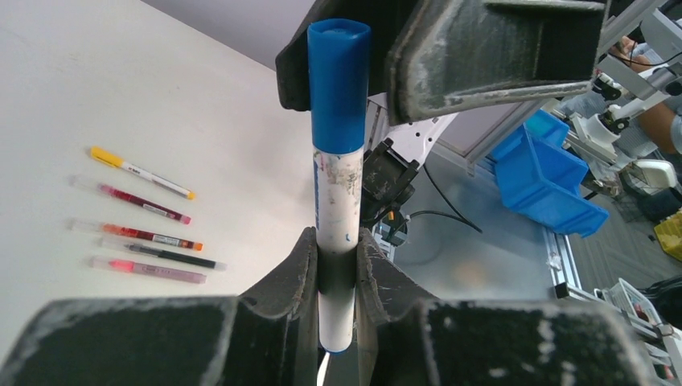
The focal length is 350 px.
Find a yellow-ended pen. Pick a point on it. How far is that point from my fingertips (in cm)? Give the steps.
Where the fingertips would meet: at (339, 235), depth ≈ 14.9 cm
Yellow-ended pen: at (100, 154), depth ≈ 44.9 cm
Ahead = object depth − fingertip depth = 44.9 − 14.9 = 30.0 cm
Right of the fingertips ≈ -31.6 cm
Down from the fingertips ≈ -7.0 cm
Distance = √(ahead² + right² + down²) = √(30.0² + (-31.6)² + (-7.0)²) = 44.1 cm
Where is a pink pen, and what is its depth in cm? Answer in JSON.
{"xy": [124, 265], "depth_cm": 39.1}
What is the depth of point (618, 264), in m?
2.455
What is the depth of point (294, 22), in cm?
69.6
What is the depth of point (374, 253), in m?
0.109
